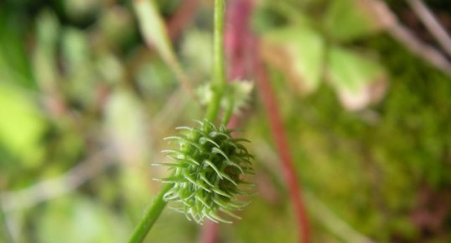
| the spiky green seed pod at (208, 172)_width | 0.9 cm. |
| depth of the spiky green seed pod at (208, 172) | 8.3 cm. |
